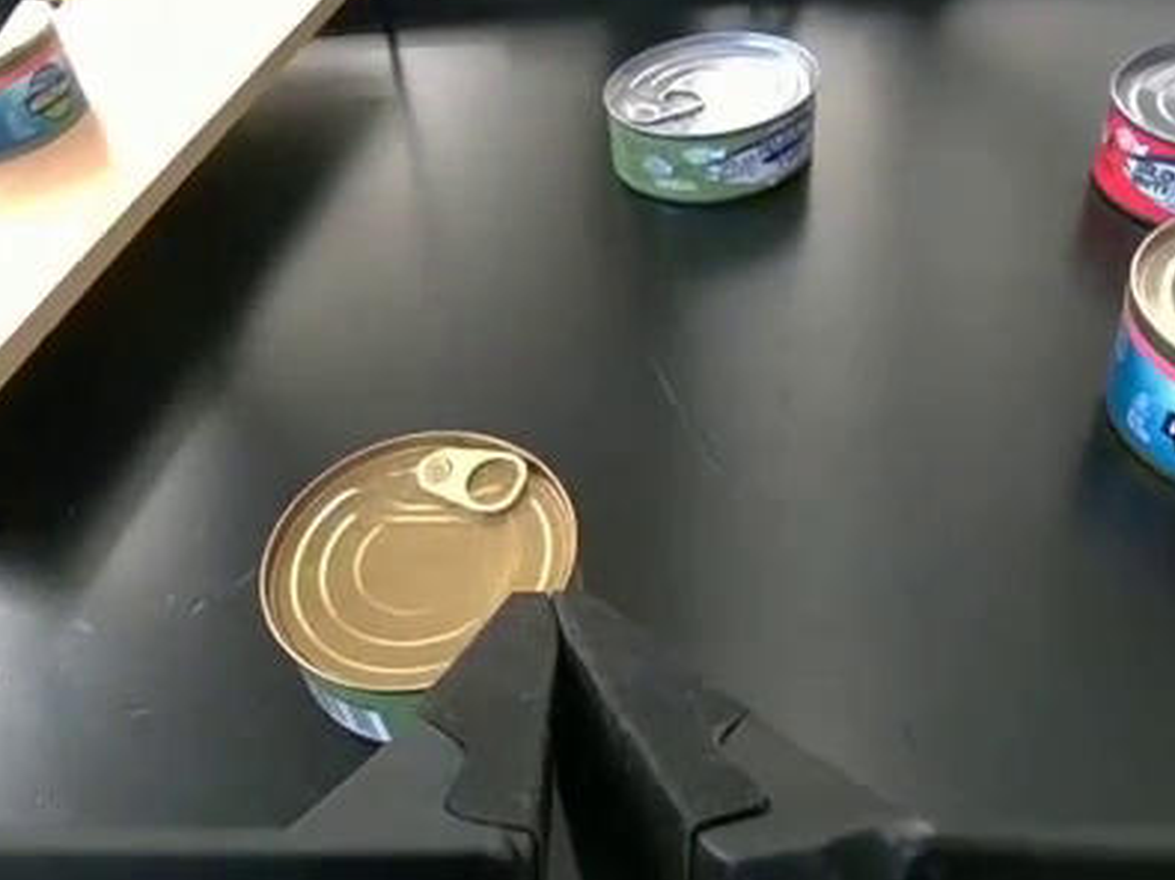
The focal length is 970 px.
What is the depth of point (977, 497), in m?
0.27
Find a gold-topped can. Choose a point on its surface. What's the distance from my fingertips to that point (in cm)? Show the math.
Where the fingertips would meet: pixel (560, 642), depth ≈ 11.0 cm
Gold-topped can: pixel (414, 563), depth ≈ 25.5 cm
Forward = object depth - fingertip depth = 25.5 - 11.0 = 14.5 cm
Right of the fingertips ≈ -2.5 cm
Down from the fingertips ≈ 0.4 cm
Total distance = √(forward² + right² + down²) = √(14.5² + (-2.5)² + 0.4²) = 14.7 cm
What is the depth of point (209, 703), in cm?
27.7
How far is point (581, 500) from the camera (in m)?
0.30
